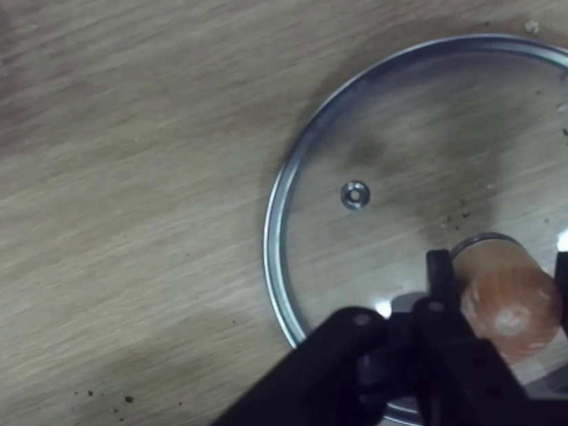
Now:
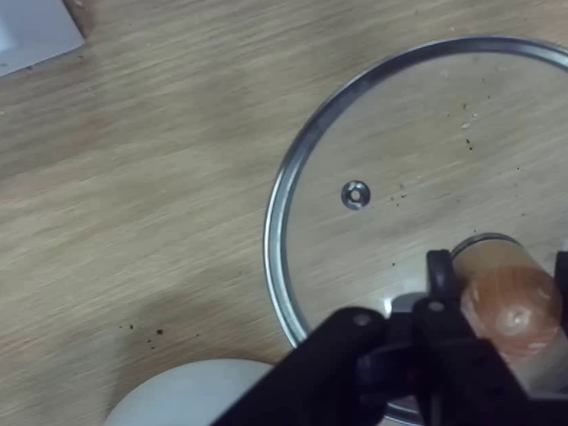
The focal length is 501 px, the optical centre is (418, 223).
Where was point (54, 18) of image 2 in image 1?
out of view
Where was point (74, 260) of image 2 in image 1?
[6, 306]
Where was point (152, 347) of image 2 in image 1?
[120, 418]
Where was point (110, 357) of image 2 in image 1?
out of view
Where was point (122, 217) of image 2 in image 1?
[65, 248]
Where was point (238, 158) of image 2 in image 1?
[223, 163]
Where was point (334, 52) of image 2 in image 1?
[362, 0]
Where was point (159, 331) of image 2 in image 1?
[128, 399]
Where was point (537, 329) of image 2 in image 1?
moved
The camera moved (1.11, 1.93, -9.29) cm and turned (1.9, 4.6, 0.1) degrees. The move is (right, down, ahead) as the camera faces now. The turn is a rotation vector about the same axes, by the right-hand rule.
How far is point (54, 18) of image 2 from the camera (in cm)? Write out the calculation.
Same point in image 1: out of view, so can't triangulate
Estimated depth: about 22.4 cm
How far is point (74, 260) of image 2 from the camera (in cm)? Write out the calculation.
Same point in image 1: (6, 306)
Lens distortion: small
With the camera's turn undone = (6, 306) rotated by (-1.9, -4.6, -0.1) degrees = (-69, 331)
Disparity in x = -69 - 74 = -143 px
Pixels from centre = -69 - 418 = -487 px
Depth = (focal length * move right - pixels from centre * move ahead) / disparity = (501 * 1.11 - (-487) * (-9.29)) / (-143) = (556.11 - 4524.23) / (-143) = -3968.12 / (-143) = 27.7 cm
